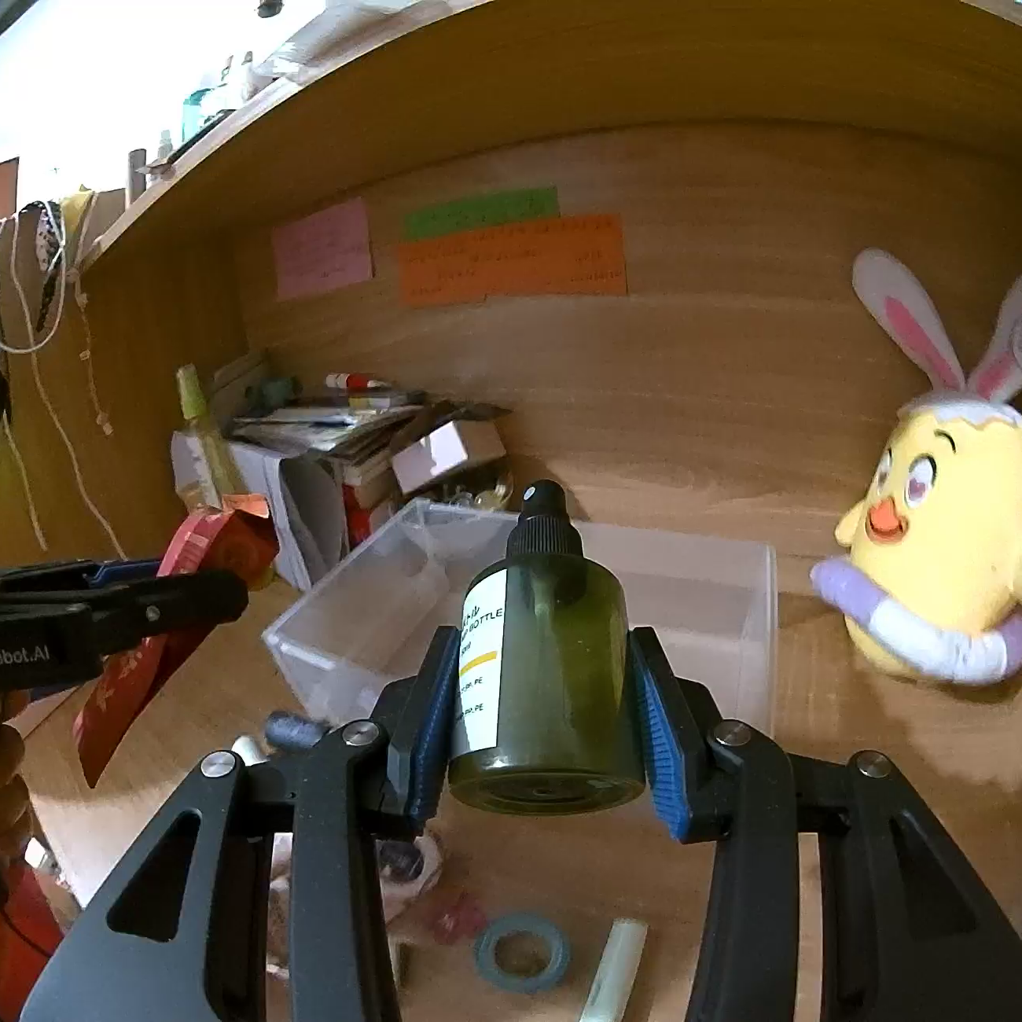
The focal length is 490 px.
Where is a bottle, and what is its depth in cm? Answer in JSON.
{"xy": [547, 740], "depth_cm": 7.9}
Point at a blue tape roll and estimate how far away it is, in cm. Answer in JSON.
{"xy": [512, 924], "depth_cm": 15.2}
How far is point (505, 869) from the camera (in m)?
0.190
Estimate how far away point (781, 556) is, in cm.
37.9
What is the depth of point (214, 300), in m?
0.439
